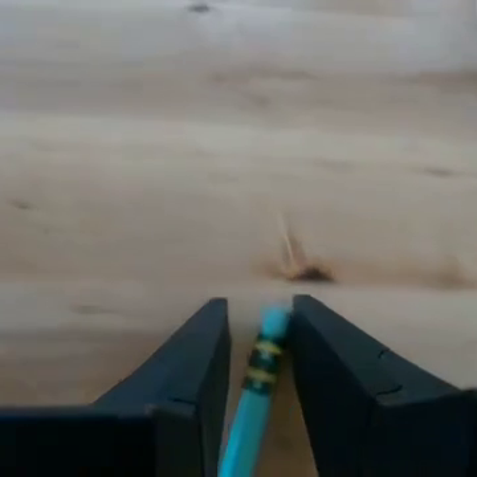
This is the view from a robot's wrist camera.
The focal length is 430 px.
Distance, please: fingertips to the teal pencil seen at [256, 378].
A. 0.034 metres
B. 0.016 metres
B. 0.016 metres
